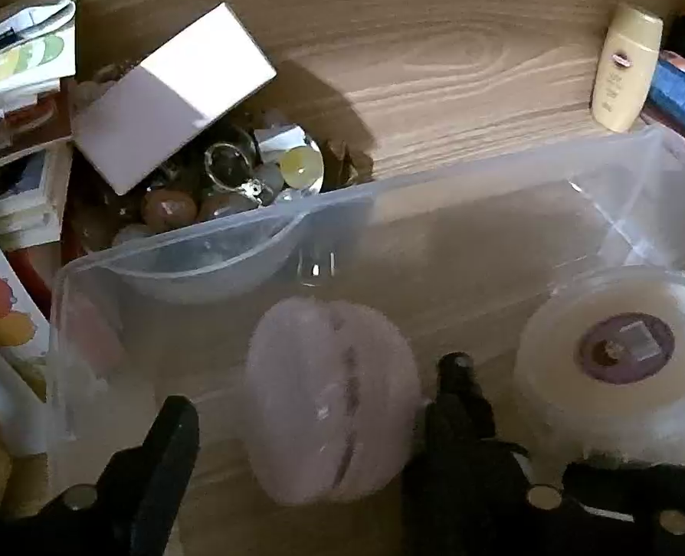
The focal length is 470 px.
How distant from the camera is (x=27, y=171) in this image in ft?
0.39

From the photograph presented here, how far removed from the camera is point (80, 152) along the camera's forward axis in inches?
5.82

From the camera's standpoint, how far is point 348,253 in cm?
17.5

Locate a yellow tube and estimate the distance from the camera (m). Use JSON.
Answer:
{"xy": [625, 67], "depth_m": 0.279}

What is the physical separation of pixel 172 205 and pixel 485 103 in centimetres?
23.4

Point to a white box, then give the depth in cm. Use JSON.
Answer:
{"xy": [173, 106], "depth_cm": 14.7}

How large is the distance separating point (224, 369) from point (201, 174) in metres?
0.08

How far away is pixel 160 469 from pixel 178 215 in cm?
9.9

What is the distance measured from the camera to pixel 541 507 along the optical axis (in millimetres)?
68

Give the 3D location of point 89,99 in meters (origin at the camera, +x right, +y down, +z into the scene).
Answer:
(-0.087, -0.063, 0.139)

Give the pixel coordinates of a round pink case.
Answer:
[334,400]

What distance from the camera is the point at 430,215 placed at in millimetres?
169

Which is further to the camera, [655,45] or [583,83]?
[583,83]

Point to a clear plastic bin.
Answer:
[468,190]

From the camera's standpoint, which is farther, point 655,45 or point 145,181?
point 655,45

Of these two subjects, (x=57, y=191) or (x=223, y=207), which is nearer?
(x=57, y=191)

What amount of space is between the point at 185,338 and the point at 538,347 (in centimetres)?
13.4

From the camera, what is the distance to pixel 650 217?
0.20 meters

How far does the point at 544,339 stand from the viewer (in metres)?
0.12

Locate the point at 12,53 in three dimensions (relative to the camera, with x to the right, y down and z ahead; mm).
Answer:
(-94, -67, 101)

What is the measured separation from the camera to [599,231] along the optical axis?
0.726 feet
